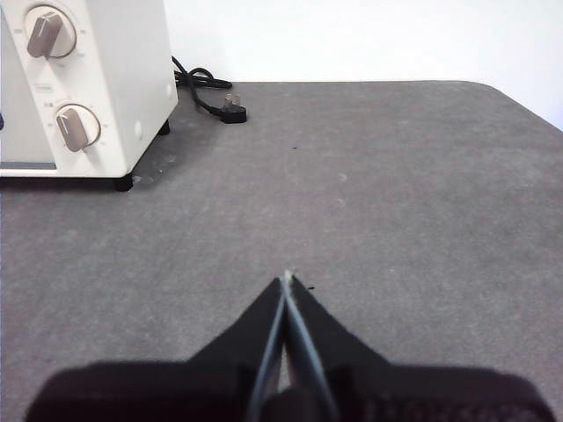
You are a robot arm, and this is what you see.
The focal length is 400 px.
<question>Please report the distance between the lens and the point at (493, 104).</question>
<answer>The depth is 25.3 in.</answer>
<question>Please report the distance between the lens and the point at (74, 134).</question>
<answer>The depth is 13.2 in.</answer>
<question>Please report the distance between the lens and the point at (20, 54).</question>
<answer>The depth is 12.0 in.</answer>
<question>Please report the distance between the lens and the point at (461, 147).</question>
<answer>The depth is 19.8 in.</answer>
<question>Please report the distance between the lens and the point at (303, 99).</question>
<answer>The depth is 25.7 in.</answer>
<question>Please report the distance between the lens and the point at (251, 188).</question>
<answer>The depth is 16.3 in.</answer>
